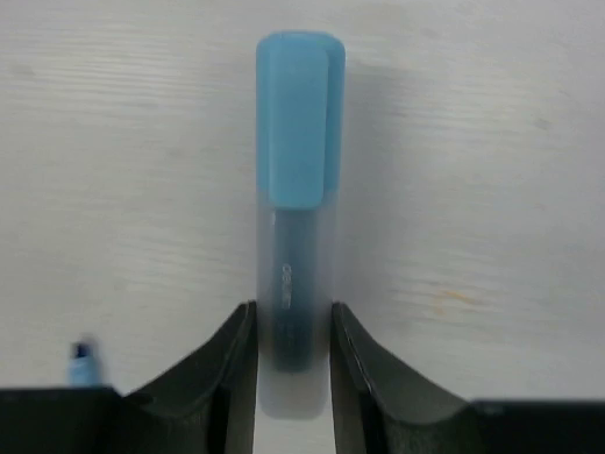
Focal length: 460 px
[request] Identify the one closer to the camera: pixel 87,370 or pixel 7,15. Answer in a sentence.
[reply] Pixel 7,15 is nearer.
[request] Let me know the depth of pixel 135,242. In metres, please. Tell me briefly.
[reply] 0.18 m from the camera.
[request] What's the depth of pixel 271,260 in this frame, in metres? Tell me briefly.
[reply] Approximately 0.13 m.
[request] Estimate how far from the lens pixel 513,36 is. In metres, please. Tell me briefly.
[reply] About 0.15 m.
